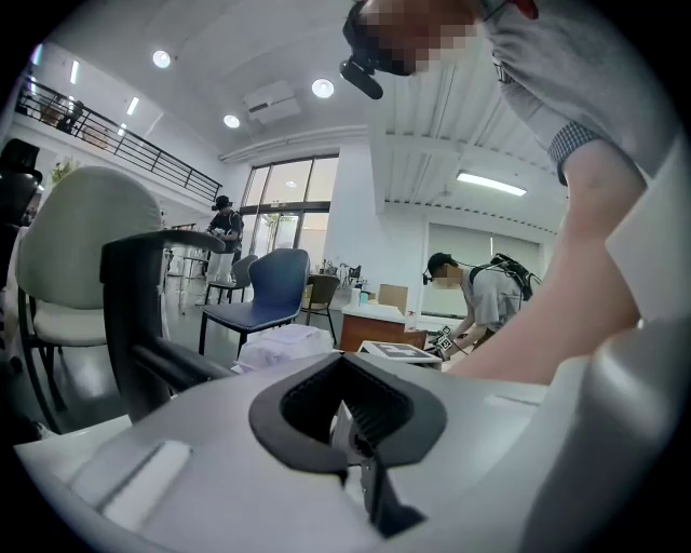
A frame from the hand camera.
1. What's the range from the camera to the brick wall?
I'd need a view that shows the brick wall, and this one doesn't.
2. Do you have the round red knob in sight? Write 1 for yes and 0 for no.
0
3. Tell me how far into the scene pixel [361, 328] sits, measured from the camera.
1.00 metres
4. If I'm looking through this camera, how far away is the blue chair?
0.98 metres
